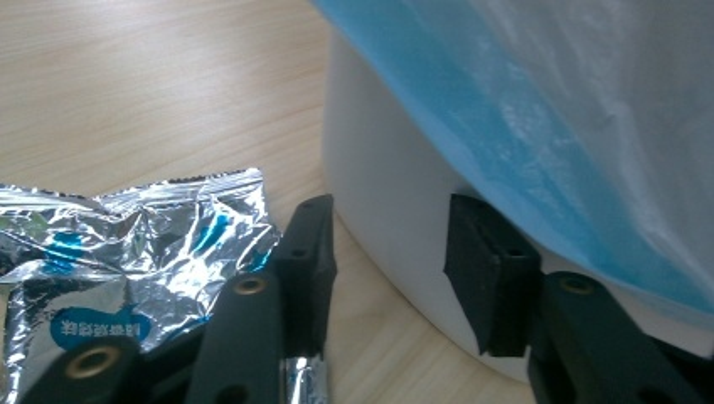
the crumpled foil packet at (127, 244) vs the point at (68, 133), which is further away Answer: Looks like the point at (68, 133).
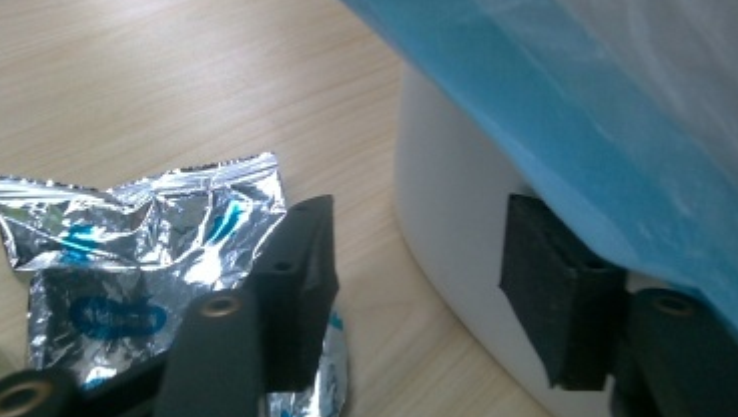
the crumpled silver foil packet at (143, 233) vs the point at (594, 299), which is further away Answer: Looks like the crumpled silver foil packet at (143, 233).
